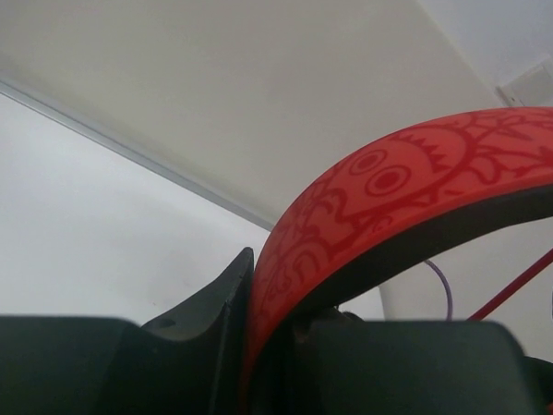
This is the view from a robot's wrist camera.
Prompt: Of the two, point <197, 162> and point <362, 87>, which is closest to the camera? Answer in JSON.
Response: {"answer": "point <362, 87>"}

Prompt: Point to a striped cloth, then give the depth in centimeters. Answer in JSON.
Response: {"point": null, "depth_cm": null}

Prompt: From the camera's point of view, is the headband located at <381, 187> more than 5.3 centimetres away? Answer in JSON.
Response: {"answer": true}

